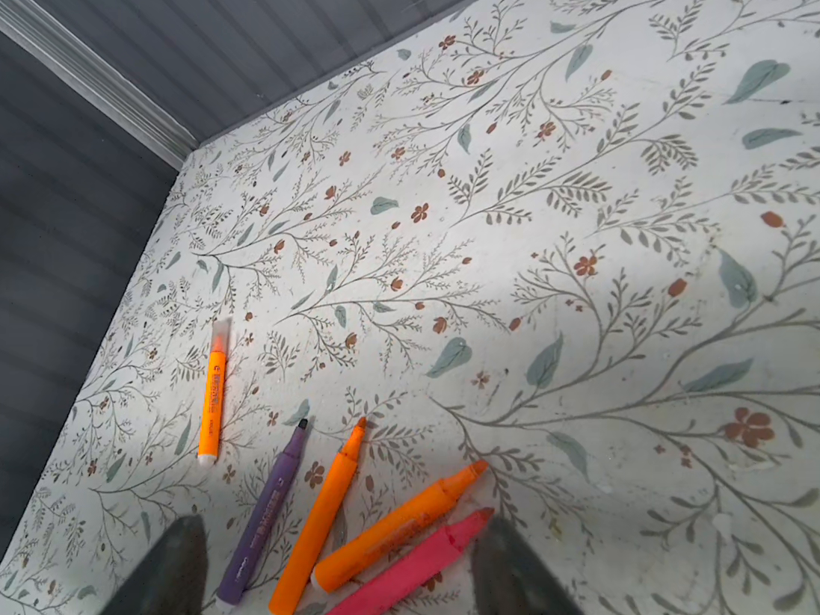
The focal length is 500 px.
(1) If this image loads line by line from the bottom up, which of the pink-red pen seen at (400, 578) or the orange pen seen at (215, 394) appears on screen first?
Solution: the pink-red pen
(2) In top-left-origin pixel coordinates, is the y of the orange pen seen at (215, 394) minus the y of the pink-red pen seen at (400, 578) positive or negative?
Solution: negative
(3) If the arm slides the pink-red pen seen at (400, 578) to the right in the image, does that move it away from or toward the orange pen seen at (215, 394)?
Solution: away from
(4) Which side, left or right, should the arm veer to deliberately nudge the purple pen seen at (264, 512)?
Solution: left
(5) In a horizontally flipped copy of this photo, which side would the pink-red pen seen at (400, 578) be on compared with the purple pen seen at (264, 512), right or left?
Solution: left
(6) To push the orange pen seen at (215, 394) off the nearer of the photo's left and right edges, which side of it do I poke, right or left?
Solution: right
